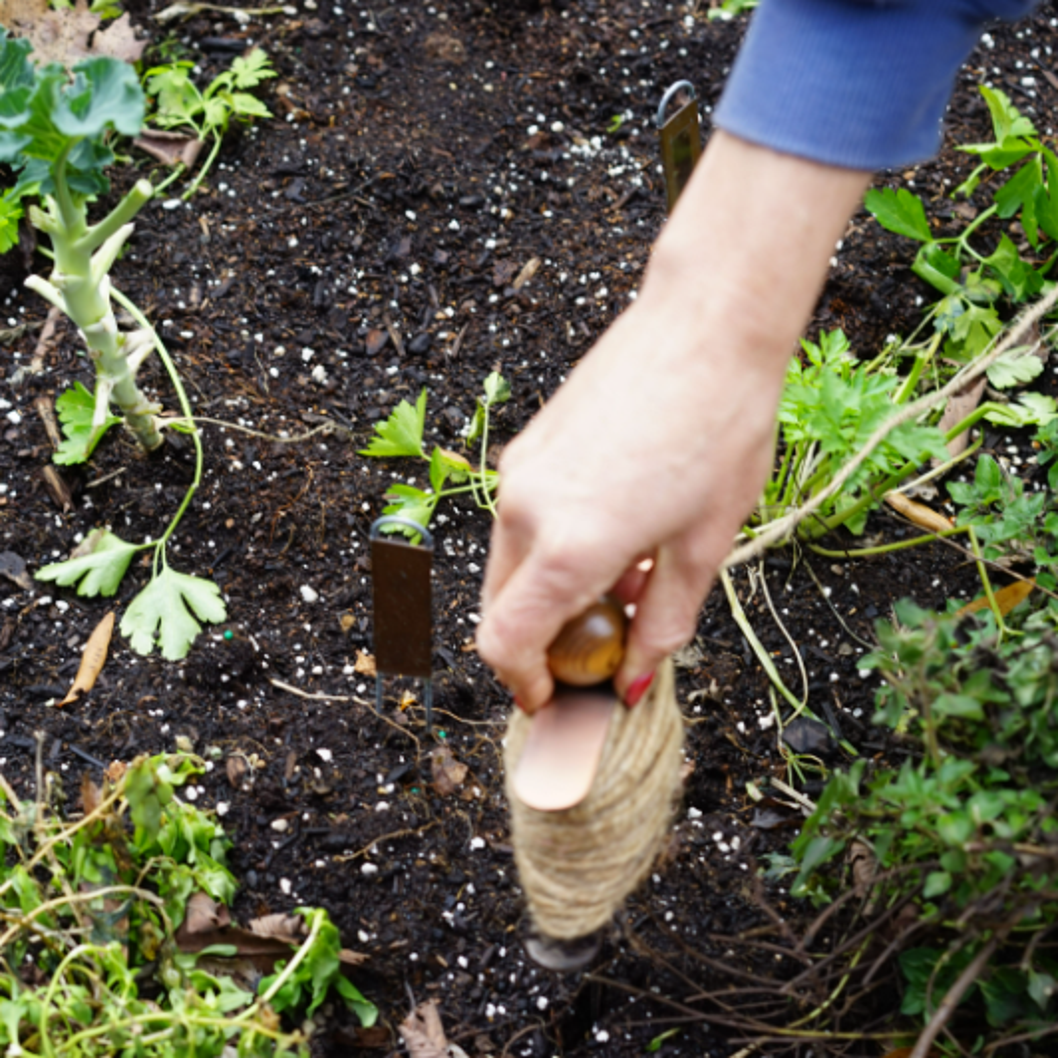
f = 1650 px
the label stake in soil near (402, 609) depth estimate (mm): 791
the brassica stem near (94, 299) observed depth (mm): 859
pixel (531, 599) range from camera (mm): 635
